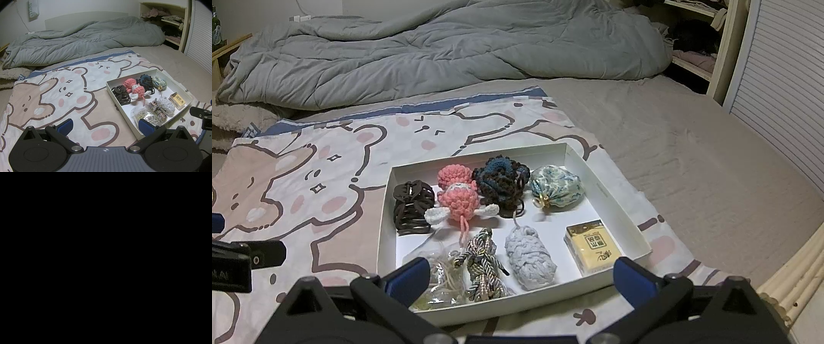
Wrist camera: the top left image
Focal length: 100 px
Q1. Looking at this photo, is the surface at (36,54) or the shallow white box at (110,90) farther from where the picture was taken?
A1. The surface at (36,54).

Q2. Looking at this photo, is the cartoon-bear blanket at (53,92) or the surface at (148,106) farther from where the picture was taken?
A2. The cartoon-bear blanket at (53,92).

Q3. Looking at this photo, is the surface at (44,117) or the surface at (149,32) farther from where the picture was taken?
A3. The surface at (149,32).

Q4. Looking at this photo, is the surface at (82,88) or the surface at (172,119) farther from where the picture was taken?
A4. The surface at (82,88).

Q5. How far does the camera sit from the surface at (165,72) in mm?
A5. 515 mm.

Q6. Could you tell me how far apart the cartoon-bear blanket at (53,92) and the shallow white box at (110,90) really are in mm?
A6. 289 mm.

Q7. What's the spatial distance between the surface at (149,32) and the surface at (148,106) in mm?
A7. 1070 mm.

